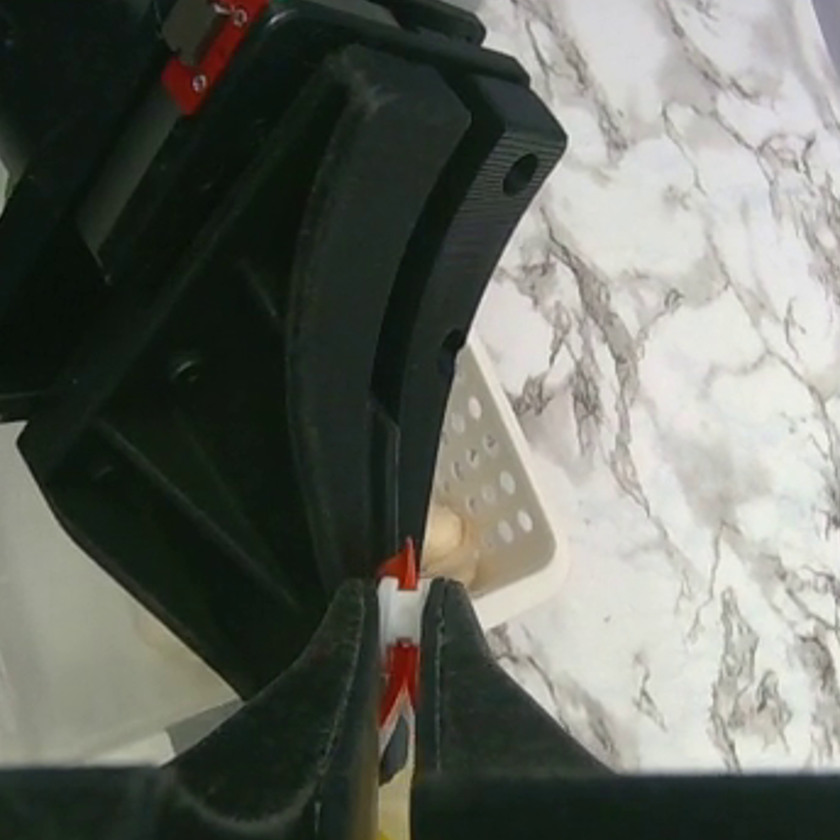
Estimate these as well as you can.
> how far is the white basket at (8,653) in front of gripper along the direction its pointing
9.1 cm
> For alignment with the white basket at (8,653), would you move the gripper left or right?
left
